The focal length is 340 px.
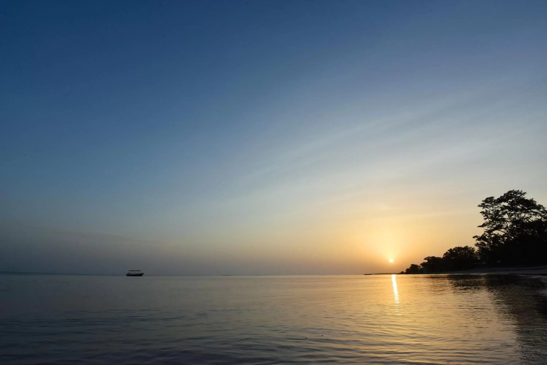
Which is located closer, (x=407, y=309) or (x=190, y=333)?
(x=190, y=333)

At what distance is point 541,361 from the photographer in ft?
38.8

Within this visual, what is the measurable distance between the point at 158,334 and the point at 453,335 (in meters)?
16.2

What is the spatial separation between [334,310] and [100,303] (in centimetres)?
2805

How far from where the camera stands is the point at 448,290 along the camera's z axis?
49.0 metres

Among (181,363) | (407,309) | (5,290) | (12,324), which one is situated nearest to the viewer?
(181,363)

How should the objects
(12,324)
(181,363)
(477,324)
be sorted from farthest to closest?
(12,324)
(477,324)
(181,363)

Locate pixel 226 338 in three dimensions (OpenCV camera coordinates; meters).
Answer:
(-2.61, 8.57, 18.64)

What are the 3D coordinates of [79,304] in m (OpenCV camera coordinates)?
(-21.97, 13.80, 38.31)

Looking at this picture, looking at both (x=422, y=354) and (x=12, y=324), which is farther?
(x=12, y=324)

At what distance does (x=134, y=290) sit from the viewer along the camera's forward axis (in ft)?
227

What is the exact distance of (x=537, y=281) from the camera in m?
50.8

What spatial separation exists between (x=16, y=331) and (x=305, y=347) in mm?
18580

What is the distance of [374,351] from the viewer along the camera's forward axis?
14656mm

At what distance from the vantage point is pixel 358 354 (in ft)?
46.6

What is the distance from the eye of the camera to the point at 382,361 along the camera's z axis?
42.3 ft

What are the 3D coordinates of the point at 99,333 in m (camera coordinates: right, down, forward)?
(-10.53, 9.15, 20.50)

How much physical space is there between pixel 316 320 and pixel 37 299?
3934 centimetres

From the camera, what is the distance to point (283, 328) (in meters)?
21.4

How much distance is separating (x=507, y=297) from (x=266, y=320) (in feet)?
83.9

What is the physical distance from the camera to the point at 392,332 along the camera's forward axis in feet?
62.5

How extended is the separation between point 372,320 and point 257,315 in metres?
9.58

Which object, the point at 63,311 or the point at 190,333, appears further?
the point at 63,311
